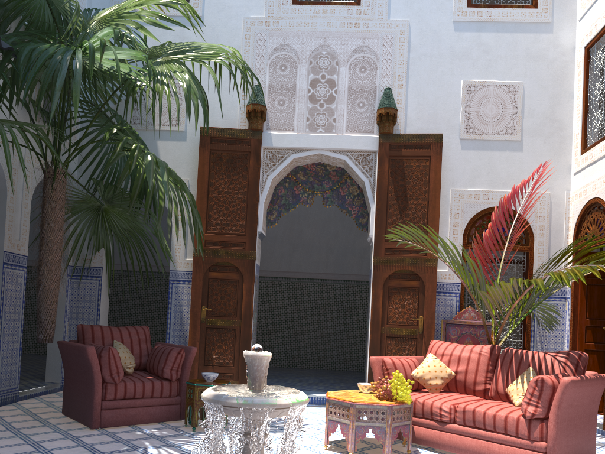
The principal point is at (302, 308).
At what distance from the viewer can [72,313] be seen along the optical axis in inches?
194

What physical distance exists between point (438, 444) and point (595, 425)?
0.92 meters

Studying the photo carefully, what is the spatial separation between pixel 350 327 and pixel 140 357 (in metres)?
4.14

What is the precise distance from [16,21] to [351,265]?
4.90 meters

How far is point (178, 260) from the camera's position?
4888mm

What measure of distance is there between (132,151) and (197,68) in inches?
80.2

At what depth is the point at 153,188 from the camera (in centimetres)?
416

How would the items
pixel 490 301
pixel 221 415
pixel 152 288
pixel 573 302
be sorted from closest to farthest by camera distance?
pixel 221 415 < pixel 490 301 < pixel 573 302 < pixel 152 288

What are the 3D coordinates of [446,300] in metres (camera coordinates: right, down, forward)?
(1.33, -0.08, 4.75)

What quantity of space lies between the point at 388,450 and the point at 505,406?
752 millimetres

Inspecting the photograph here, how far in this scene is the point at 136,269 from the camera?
774cm

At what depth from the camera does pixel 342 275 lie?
757 cm

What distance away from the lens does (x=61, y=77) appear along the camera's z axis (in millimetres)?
2804

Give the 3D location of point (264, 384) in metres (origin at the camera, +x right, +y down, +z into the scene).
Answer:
(-0.14, 0.29, 1.97)

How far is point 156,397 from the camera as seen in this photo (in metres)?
3.59

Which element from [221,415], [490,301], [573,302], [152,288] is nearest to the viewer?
[221,415]

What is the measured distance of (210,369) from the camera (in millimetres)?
4752

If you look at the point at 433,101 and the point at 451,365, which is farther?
the point at 433,101

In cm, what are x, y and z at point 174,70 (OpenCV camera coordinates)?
(-86, -160, 349)

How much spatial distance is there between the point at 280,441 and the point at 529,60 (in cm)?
448

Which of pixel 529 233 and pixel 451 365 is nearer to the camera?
pixel 451 365

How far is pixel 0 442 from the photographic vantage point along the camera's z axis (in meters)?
2.95

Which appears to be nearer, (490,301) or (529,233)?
(490,301)
